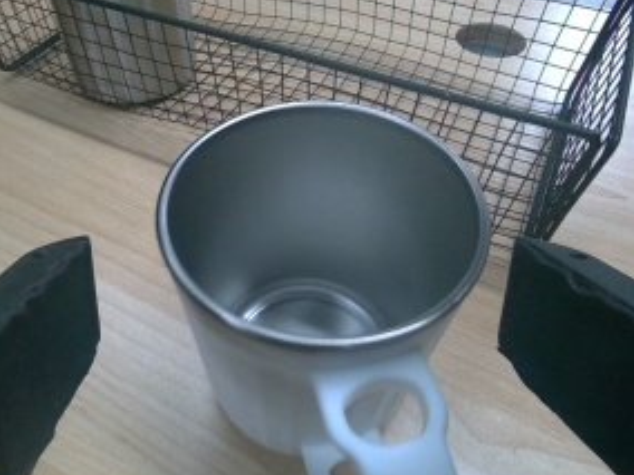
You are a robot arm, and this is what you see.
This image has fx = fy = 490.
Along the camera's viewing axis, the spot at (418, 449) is 4 inches out.
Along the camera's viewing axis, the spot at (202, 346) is 5 inches out.
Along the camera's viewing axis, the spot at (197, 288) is 4 inches out.
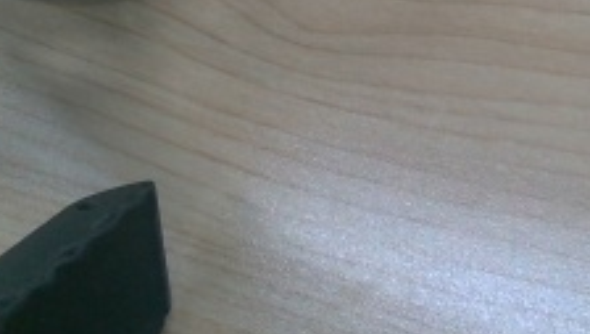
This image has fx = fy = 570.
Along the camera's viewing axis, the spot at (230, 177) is 4 inches out.
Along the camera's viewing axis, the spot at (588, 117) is 4 inches out.
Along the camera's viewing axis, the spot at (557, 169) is 4 inches out.
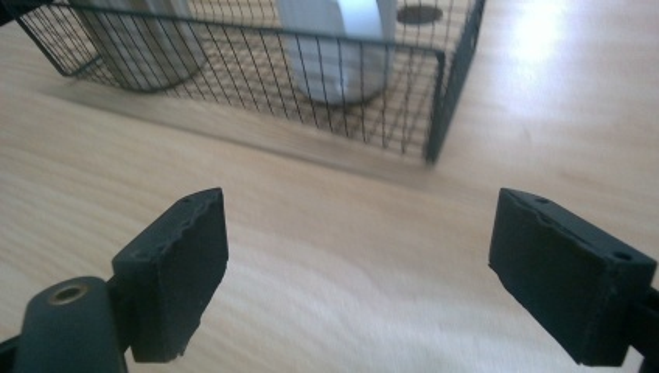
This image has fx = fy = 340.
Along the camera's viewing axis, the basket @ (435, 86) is 7 inches out.
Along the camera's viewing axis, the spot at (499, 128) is 9 inches out.
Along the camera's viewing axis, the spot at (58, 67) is 13 inches out.
